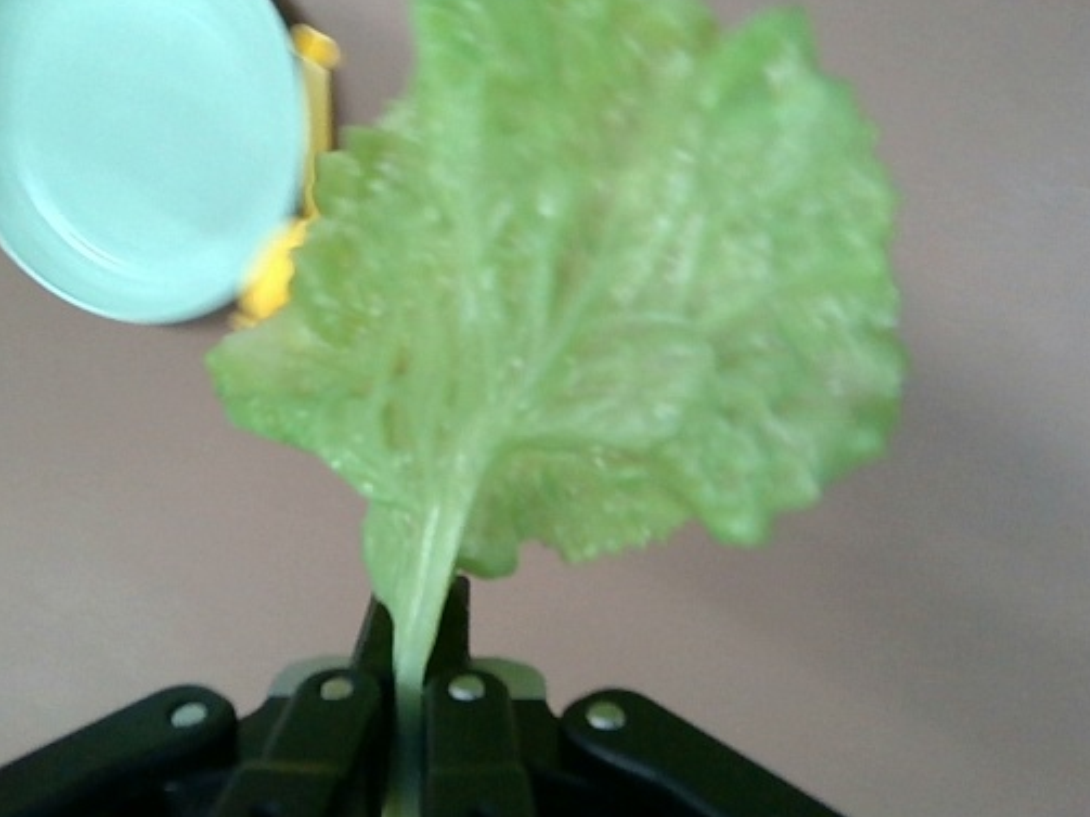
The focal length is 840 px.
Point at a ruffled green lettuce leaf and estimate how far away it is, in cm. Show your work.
Position in the image: (607, 319)
Endpoints: (280, 441), (830, 79)
Apparent size = √((830 − 280)² + (441 − 79)²) = 658 px
Real size ≈ 11.3 cm
Distance from the camera = focal length × real size / apparent size = 840 × 11.3 / 658 = 14.4 cm
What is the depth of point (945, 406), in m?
0.368
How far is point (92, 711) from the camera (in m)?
0.535
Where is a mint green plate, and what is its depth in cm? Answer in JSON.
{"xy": [120, 102], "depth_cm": 42.3}
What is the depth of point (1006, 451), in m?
0.366
